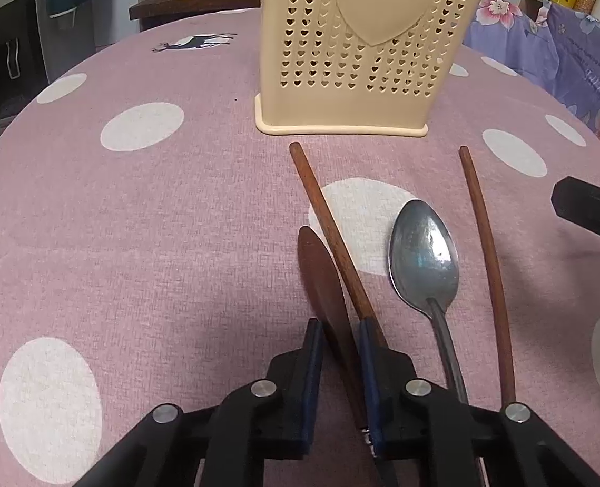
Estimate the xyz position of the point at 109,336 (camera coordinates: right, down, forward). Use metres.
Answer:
(-0.086, 0.040, 0.122)

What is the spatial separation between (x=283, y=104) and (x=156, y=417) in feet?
0.624

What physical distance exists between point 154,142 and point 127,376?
0.518 feet

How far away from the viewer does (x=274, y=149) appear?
204mm

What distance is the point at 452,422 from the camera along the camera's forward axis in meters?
0.058

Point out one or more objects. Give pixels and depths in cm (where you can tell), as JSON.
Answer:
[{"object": "metal spoon", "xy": [425, 254], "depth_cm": 14.0}, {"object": "cream perforated utensil holder", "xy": [372, 28], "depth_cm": 15.6}, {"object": "dark wooden spoon", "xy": [322, 281], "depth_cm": 14.1}, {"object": "water dispenser", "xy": [14, 28]}, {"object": "round table", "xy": [130, 233], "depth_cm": 15.6}]

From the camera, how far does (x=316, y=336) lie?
0.105m

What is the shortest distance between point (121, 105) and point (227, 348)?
0.238m

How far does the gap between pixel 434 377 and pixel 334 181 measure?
4.79 inches

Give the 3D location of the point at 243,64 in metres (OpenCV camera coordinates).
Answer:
(-0.063, -0.181, 0.291)

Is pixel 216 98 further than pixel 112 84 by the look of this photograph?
No

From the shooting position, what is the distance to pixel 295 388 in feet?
0.257

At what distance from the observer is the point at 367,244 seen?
0.531ft

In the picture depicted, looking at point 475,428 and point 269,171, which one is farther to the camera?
point 269,171

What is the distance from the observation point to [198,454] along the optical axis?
0.210 ft

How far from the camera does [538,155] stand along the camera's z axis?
24.3cm

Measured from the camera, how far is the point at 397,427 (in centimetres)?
6.3

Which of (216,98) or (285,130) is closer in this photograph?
(285,130)
